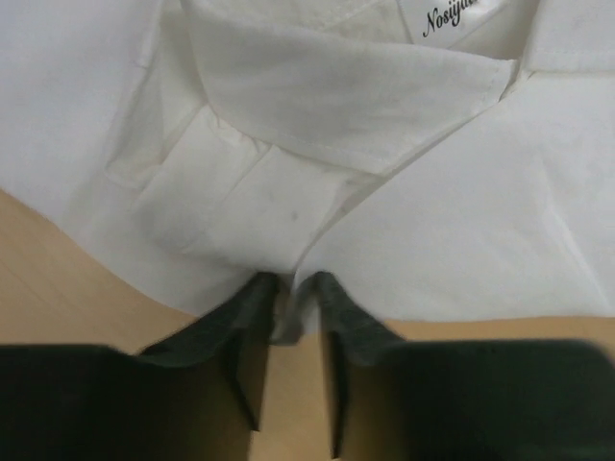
<question>From the camera, how far is the spot at column 69, row 90?
(A) 11.9 cm
(B) 17.1 cm</question>
<answer>(A)</answer>
<question>how far is it the collar at column 346, row 96 to the spot at column 153, row 256
(A) 15.9 cm
(B) 8.9 cm
(C) 5.0 cm</question>
<answer>(B)</answer>
<question>depth of the spot at column 187, row 271
(A) 14.1 cm
(B) 6.5 cm</question>
<answer>(A)</answer>
